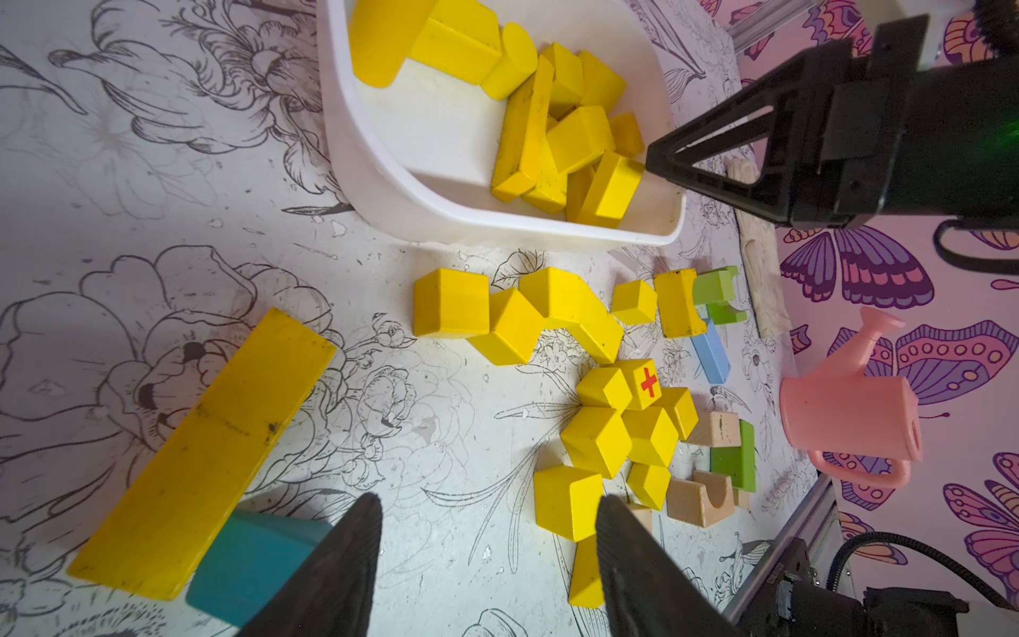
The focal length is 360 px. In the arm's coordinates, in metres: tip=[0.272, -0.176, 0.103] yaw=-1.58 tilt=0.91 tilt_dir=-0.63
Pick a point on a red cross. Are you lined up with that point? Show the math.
Red cross: at (648, 382)
Spot straight below the gripper: (372, 466)
Error right in the picture: about 0.190 m
Error up in the picture: about 0.040 m
Picture right, in the arm's axes = (cos(yaw), sin(yaw)) = (cos(-1.58), sin(-1.58)) = (-0.009, -1.000)
Picture up, in the arm's axes = (-sin(yaw), cos(yaw)) = (1.000, -0.009)
Move = error right * picture right + error up * picture up = 0.190 * (-0.009, -1.000) + 0.040 * (1.000, -0.009) = (0.038, -0.190) m
New position = tip + move = (0.272, -0.176) + (0.038, -0.190) = (0.310, -0.366) m
Length of the move = sqrt(0.038^2 + (-0.190)^2) = 0.194 m
Lined up (within 0.02 m)? 0.194 >= 0.02, so no
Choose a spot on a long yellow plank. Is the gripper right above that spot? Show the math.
Long yellow plank: at (204, 453)
Spot straight below the gripper: (372, 466)
Error right in the picture: about -0.063 m
Error up in the picture: about 0.011 m
Picture right, in the arm's axes = (cos(yaw), sin(yaw)) = (cos(-1.58), sin(-1.58)) = (-0.009, -1.000)
Picture up, in the arm's axes = (-sin(yaw), cos(yaw)) = (1.000, -0.009)
Move = error right * picture right + error up * picture up = -0.063 * (-0.009, -1.000) + 0.011 * (1.000, -0.009) = (0.012, 0.063) m
New position = tip + move = (0.272, -0.176) + (0.012, 0.063) = (0.284, -0.113) m
Length of the move = sqrt(0.012^2 + 0.063^2) = 0.064 m
Lined up (within 0.02 m)? 0.064 >= 0.02, so no
